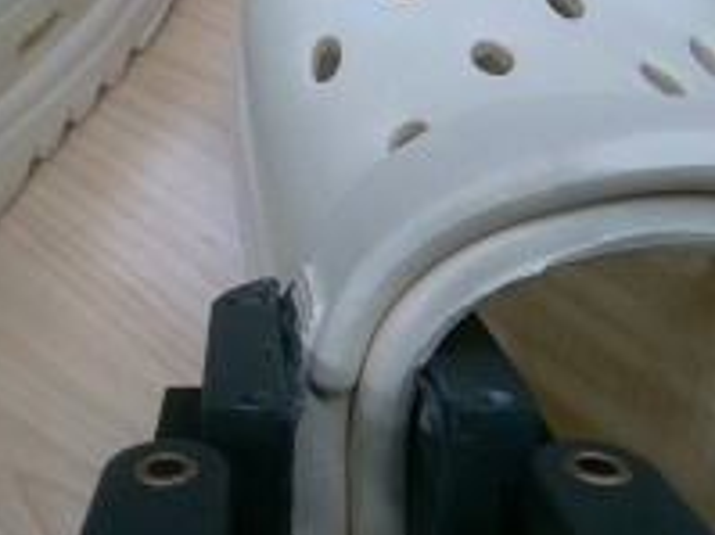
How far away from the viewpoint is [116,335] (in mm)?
207

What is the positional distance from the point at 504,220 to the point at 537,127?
1.4cm

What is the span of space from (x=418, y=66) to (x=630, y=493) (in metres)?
0.062

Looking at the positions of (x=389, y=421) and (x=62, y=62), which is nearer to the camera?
(x=389, y=421)

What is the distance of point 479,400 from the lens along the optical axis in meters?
0.076

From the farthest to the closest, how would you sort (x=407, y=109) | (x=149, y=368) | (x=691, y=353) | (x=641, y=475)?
(x=149, y=368) → (x=691, y=353) → (x=407, y=109) → (x=641, y=475)

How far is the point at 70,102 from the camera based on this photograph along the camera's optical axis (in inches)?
8.90

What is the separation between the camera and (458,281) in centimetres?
8.3

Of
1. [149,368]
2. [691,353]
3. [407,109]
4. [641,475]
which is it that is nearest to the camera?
[641,475]

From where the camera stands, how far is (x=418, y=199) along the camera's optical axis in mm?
85

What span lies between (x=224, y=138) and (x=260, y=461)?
0.548 ft

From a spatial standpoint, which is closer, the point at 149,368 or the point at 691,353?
the point at 691,353

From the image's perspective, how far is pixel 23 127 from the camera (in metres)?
0.216

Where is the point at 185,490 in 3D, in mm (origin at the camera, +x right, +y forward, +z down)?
(-15, 65, 19)

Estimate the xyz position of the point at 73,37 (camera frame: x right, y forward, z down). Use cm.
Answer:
(-8.2, 21.9, -6.6)

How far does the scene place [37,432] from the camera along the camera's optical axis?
197 mm

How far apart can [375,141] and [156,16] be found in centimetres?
16.8

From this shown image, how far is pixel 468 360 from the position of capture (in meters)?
0.083

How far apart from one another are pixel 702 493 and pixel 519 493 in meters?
0.108

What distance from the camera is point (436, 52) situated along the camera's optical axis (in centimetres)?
10.9

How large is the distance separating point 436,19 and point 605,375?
9.6cm

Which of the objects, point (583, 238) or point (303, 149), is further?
point (303, 149)

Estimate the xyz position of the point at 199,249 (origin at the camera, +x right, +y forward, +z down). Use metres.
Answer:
(-0.045, 0.216, -0.005)
